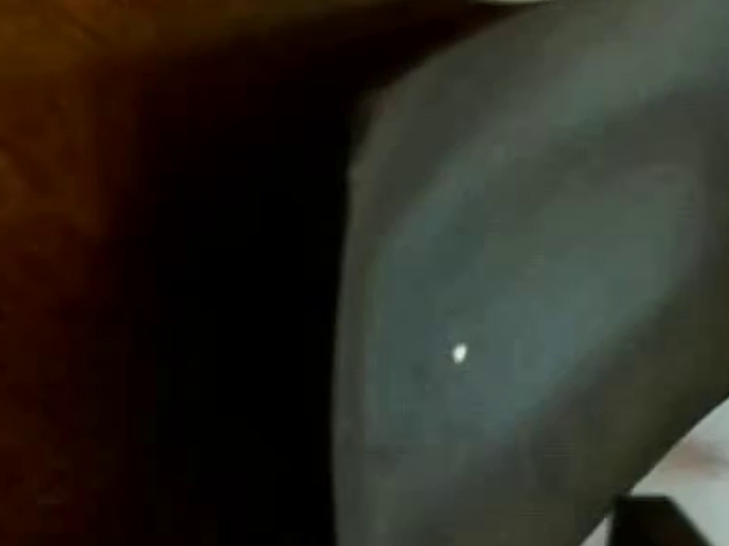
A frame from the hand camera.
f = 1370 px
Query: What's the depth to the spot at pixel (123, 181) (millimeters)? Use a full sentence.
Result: The camera is separated from the spot at pixel (123, 181) by 167 mm.
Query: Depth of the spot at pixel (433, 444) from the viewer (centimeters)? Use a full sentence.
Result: The spot at pixel (433, 444) sits 21.4 cm from the camera.
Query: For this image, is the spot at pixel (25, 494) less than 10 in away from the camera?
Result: Yes.
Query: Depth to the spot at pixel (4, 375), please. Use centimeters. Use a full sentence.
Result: The spot at pixel (4, 375) is at a depth of 15.1 cm.
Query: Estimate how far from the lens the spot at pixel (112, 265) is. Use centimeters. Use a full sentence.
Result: The depth of the spot at pixel (112, 265) is 16.6 cm.
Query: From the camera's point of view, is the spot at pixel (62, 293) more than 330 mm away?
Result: No.
